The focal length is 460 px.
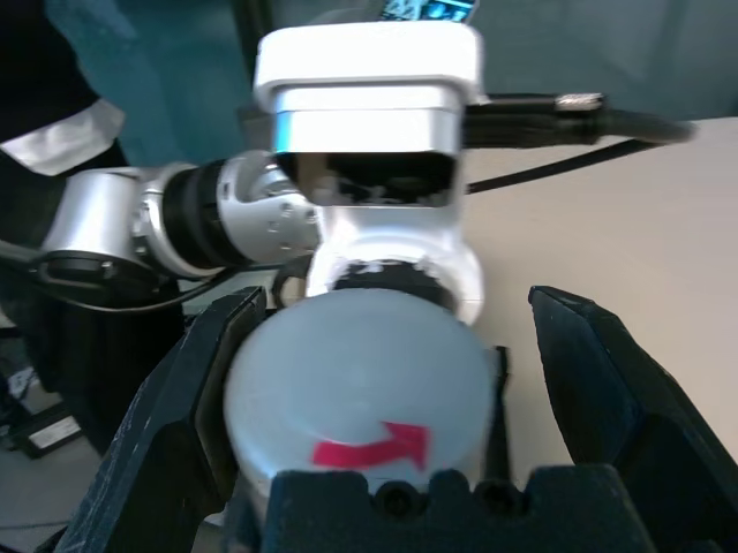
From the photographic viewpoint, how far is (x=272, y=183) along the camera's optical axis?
0.207m

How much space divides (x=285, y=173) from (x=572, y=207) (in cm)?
43.0

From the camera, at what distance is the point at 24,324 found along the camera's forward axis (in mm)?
689

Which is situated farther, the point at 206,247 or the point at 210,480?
the point at 206,247

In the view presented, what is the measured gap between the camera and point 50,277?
0.251m

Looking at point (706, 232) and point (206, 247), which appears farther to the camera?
point (706, 232)

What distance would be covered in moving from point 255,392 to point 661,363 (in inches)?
12.51

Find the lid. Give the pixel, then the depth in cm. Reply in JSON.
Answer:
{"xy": [359, 381], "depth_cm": 9.0}

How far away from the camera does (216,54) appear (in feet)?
3.208

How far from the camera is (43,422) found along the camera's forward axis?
1077 mm

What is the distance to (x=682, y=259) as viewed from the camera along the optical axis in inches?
15.34

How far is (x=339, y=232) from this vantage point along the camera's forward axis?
0.542ft

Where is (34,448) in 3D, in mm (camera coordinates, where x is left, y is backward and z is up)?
(790, -1089, -415)

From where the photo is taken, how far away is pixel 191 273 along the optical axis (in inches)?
10.24

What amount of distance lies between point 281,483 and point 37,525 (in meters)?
1.264

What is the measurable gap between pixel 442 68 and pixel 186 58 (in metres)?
1.066

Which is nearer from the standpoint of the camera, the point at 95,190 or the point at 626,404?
the point at 626,404

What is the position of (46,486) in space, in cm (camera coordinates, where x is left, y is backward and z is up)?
(73.4, -105.2, -49.0)
